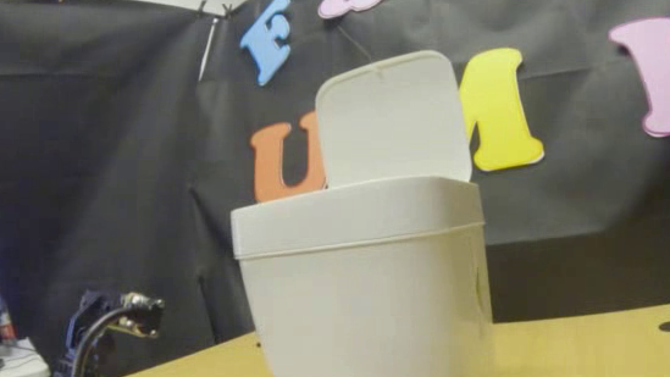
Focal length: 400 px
Could you work out the distance between the lid at (394, 120) and the spot at pixel (140, 265) (inches)? Answer in a sentence. From the lid at (394, 120) to the spot at pixel (140, 265) it is 40.1 inches.
Compute the depth of the lid at (394, 120) in camera coordinates. I need it in inches. Answer in a sentence. The lid at (394, 120) is at a depth of 18.2 inches.
How far into the scene is the spot at pixel (276, 145), counting from the camera (inches)? Answer in a sentence. Looking through the camera, the spot at pixel (276, 145) is about 44.9 inches away.
